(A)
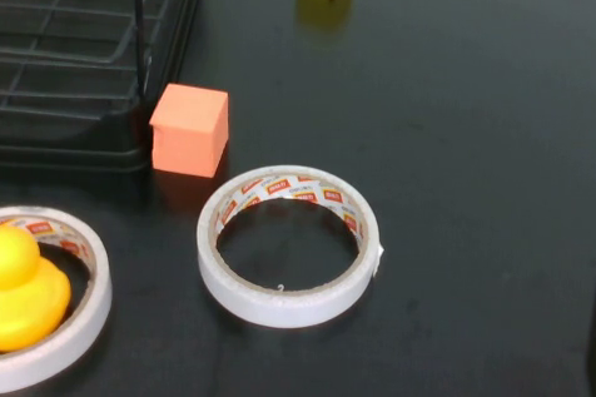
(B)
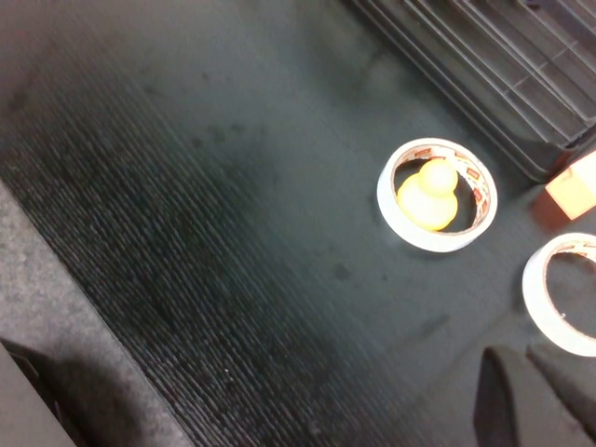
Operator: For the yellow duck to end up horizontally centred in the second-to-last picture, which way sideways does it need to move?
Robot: Right.
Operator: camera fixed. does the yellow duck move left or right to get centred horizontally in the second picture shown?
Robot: Left.
